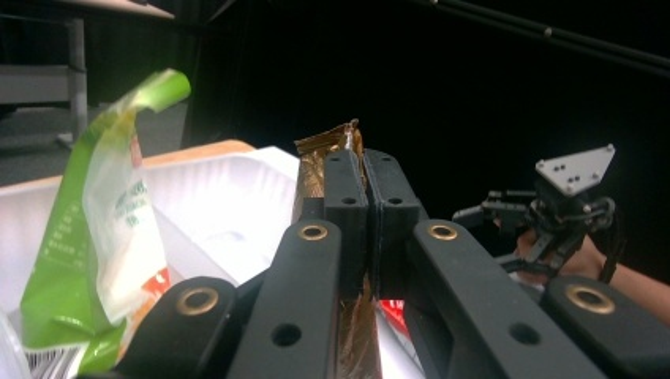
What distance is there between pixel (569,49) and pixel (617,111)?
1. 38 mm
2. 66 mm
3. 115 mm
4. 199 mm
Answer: 4
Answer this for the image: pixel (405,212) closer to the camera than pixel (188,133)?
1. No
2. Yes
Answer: 2
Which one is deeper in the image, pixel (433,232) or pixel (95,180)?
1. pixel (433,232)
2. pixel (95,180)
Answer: 2
